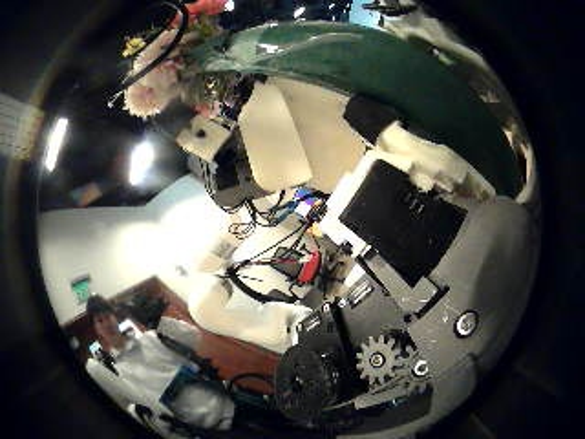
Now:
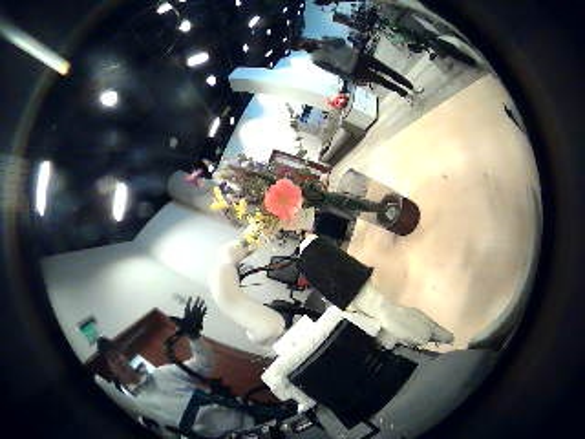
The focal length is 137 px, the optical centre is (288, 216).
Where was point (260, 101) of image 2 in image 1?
hidden
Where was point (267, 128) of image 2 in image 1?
hidden
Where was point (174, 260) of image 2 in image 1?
[183, 232]
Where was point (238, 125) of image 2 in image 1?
hidden
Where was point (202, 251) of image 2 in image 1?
[212, 228]
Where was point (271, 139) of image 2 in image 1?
hidden
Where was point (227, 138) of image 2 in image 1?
hidden
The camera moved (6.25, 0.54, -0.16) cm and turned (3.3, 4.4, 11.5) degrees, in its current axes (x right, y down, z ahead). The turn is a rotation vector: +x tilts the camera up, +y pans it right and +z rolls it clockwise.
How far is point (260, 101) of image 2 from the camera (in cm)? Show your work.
Same point in image 1: hidden, so can't triangulate
Depth by eye: about 393.8 cm
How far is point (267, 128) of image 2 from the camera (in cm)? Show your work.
Same point in image 1: hidden, so can't triangulate
Depth by eye: about 405.4 cm
